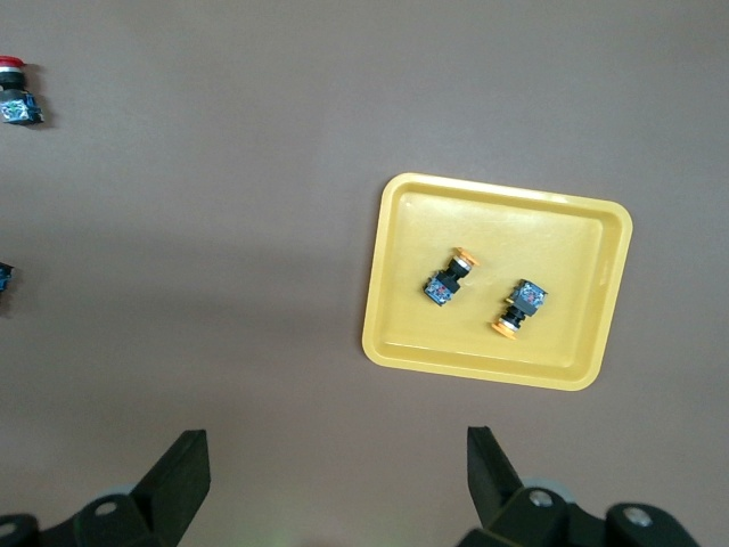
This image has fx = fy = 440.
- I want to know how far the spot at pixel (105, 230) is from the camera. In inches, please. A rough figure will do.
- Somewhere near 24 in.
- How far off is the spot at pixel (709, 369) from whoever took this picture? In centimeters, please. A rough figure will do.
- Depth: 63 cm.
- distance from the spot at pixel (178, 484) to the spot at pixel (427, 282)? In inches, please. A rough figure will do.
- Around 20 in.
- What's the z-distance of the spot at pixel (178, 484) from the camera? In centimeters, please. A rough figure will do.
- The depth is 12 cm.
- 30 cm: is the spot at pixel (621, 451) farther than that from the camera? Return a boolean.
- true
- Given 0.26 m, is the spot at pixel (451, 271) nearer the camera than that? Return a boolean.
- false
